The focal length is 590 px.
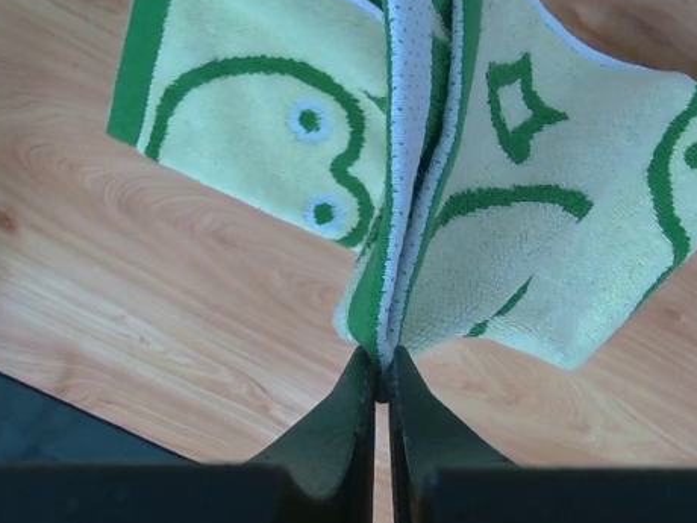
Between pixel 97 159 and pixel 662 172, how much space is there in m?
0.28

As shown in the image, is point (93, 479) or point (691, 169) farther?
point (691, 169)

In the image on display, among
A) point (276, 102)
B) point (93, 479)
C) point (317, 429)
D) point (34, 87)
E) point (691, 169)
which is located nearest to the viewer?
point (93, 479)

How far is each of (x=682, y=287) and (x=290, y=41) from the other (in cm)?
22.8

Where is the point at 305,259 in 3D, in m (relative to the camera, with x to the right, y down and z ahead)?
(-0.023, -0.001, 0.321)

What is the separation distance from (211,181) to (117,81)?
0.201 feet

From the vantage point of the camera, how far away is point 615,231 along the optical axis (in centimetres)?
25.2

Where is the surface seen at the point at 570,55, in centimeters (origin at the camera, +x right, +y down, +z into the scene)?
(9.1, -8.5, 23.6)

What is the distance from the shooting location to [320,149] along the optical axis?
0.28 metres

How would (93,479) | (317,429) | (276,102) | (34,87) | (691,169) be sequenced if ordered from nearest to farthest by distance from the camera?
1. (93,479)
2. (317,429)
3. (691,169)
4. (276,102)
5. (34,87)

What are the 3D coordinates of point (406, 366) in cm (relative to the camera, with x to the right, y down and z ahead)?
(1.3, 2.2, 12.4)

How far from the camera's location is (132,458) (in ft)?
1.35

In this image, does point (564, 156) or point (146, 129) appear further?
point (146, 129)

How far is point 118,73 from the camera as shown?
0.28 meters

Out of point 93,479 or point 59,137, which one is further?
point 59,137

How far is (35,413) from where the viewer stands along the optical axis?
407mm

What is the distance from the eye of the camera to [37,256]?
35.0cm

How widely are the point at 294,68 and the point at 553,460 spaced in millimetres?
277

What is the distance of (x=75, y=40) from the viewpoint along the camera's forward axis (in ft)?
0.94

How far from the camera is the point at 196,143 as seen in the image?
0.945 ft

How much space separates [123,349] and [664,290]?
0.32 meters

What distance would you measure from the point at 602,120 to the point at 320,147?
12.7cm

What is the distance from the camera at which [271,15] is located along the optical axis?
0.25 metres
